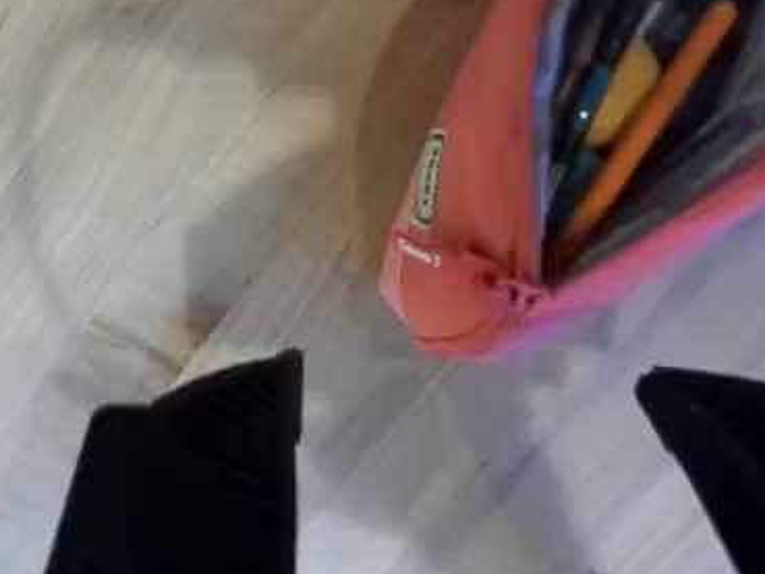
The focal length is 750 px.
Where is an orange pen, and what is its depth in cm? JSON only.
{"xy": [678, 77], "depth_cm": 27.2}
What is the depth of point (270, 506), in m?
0.142
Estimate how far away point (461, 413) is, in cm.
34.8
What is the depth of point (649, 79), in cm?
27.7
